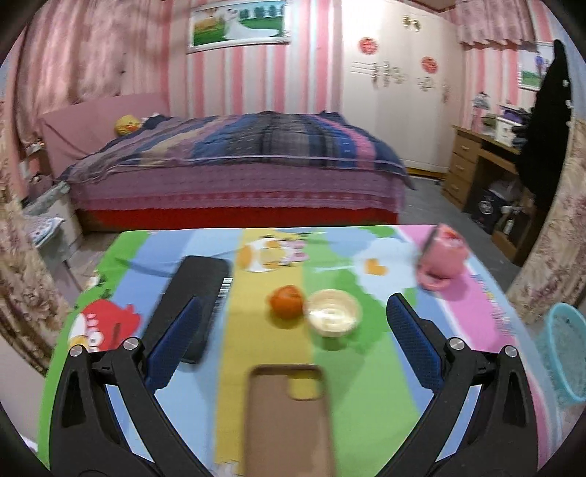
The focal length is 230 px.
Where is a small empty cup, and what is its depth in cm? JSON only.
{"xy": [333, 312], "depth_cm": 25.0}
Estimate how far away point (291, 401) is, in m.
0.169
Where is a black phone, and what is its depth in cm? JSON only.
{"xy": [205, 293], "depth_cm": 25.9}
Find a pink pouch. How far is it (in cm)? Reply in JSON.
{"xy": [441, 257], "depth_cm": 27.2}
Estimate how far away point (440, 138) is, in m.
2.102
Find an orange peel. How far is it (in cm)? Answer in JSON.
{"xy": [286, 301], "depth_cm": 24.8}
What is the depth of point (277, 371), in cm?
19.5
